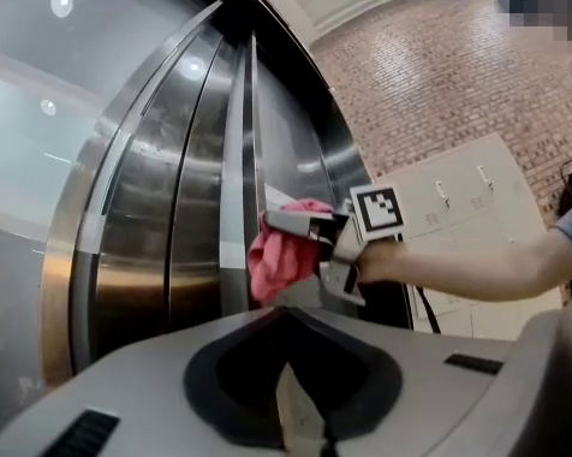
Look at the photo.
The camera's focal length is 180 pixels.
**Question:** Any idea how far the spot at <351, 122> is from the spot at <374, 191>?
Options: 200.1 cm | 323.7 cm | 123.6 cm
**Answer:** 200.1 cm

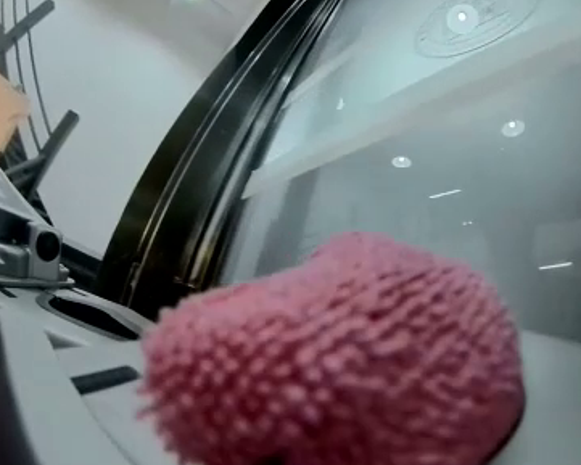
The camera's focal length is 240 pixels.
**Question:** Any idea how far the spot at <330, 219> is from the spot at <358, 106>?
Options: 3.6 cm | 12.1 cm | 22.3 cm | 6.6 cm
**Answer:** 12.1 cm

